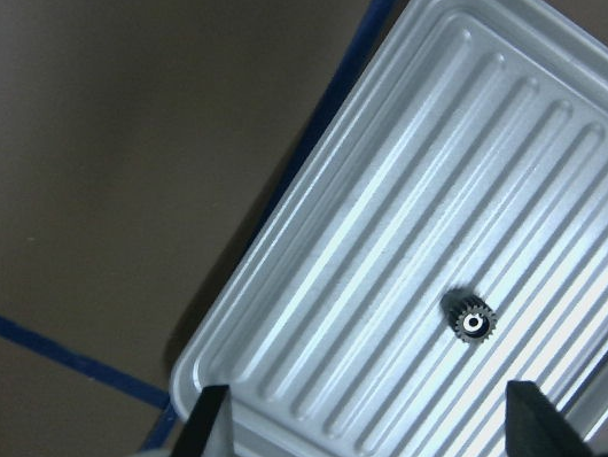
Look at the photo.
(1) Please estimate how far the small black toothed bearing gear lies ahead of the gripper tips along its pointing axis. I need it in meters.
Solution: 0.103 meters
(2) Horizontal alignment with the small black toothed bearing gear requires moving which way, left or right?
Solution: right
